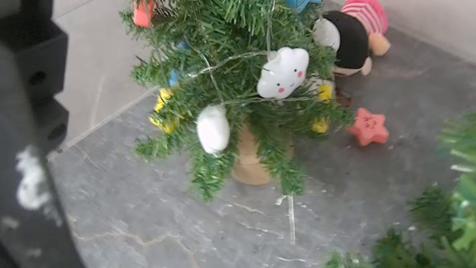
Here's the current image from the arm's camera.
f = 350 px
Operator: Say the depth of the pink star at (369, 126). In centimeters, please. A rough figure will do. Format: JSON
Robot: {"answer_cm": 51}
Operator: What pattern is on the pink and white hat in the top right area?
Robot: Stripes
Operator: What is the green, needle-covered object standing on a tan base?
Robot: Tree
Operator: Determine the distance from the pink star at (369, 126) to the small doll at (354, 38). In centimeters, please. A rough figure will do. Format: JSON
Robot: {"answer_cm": 14}
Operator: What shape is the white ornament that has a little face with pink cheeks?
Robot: A puffy cloud
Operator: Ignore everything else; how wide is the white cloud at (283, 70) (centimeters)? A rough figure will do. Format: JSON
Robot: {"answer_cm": 4}
